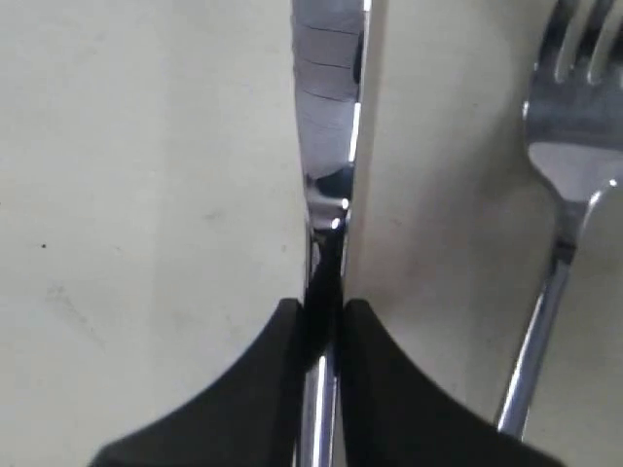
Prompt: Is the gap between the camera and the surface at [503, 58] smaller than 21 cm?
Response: yes

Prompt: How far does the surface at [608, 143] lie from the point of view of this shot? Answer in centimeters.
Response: 10.6 cm

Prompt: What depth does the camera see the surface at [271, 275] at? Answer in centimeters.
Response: 13.8 cm

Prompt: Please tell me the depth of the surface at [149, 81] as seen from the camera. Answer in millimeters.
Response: 131 mm

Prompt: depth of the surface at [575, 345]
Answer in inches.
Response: 4.8 in

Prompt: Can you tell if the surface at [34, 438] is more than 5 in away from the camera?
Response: yes

